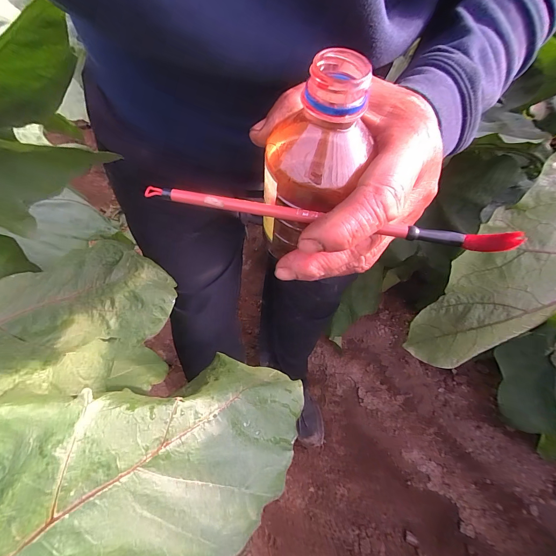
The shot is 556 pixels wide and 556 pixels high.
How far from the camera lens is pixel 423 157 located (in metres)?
0.159

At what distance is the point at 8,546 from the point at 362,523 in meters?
0.774

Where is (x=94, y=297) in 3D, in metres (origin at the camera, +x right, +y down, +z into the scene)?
(-0.249, 0.026, 0.414)

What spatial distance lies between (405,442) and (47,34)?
40.71 inches

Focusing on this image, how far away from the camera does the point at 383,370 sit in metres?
0.848

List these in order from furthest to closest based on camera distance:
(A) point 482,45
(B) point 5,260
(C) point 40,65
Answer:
(B) point 5,260
(C) point 40,65
(A) point 482,45

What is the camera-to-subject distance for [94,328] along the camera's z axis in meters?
0.405

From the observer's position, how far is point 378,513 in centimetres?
73.9

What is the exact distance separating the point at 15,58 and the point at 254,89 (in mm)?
353

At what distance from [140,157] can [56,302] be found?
22.2cm

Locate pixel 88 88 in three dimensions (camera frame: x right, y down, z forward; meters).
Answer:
(-0.240, -0.240, 0.385)

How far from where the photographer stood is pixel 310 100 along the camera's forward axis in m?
0.135

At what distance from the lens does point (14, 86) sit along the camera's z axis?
39.5 centimetres

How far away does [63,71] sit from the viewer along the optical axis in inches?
15.28

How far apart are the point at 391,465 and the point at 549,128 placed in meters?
1.062

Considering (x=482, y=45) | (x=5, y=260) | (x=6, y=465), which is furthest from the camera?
(x=5, y=260)

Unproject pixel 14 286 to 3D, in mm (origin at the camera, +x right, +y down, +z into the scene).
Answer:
(-354, 12, 409)

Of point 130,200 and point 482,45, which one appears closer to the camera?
point 482,45

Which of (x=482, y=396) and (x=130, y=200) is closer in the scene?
(x=130, y=200)

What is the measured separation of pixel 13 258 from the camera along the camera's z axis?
48.6cm

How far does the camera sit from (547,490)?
651 mm

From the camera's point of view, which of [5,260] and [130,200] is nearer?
[130,200]

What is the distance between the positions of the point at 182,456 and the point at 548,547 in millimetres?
878
